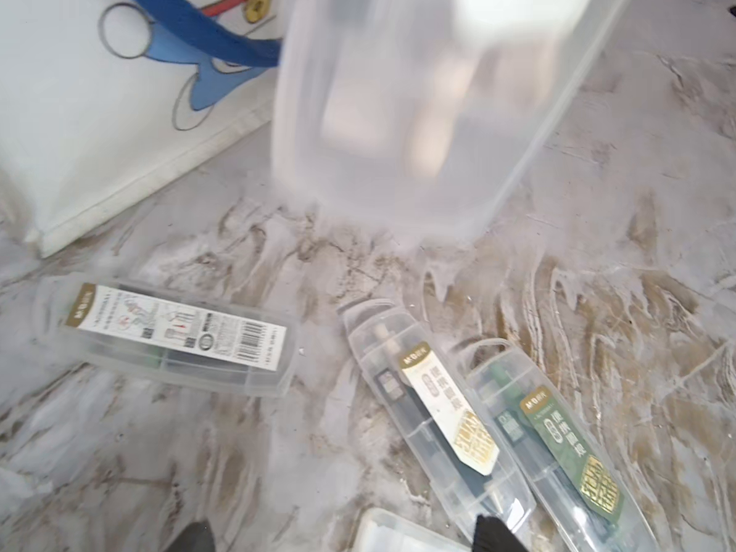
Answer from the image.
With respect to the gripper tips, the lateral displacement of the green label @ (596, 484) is 133 mm to the right.
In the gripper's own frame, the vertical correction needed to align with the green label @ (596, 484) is 94 mm down.
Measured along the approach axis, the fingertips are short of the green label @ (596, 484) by 96 mm.
